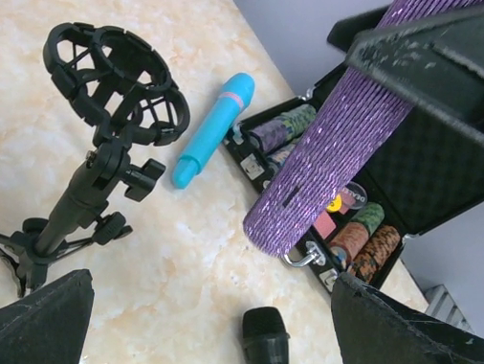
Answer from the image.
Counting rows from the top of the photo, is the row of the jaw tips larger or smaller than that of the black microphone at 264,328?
Smaller.
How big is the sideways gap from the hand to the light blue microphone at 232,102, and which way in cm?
Right: 3.3 cm.
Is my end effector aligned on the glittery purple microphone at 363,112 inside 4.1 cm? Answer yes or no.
No.
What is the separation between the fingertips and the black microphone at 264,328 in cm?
29.2 cm.
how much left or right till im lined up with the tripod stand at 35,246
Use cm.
Left: 11.7 cm.
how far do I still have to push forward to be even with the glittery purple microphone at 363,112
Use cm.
9.8 cm.
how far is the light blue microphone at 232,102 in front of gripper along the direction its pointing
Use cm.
40.6 cm.
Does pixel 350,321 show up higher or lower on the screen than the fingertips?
Lower.
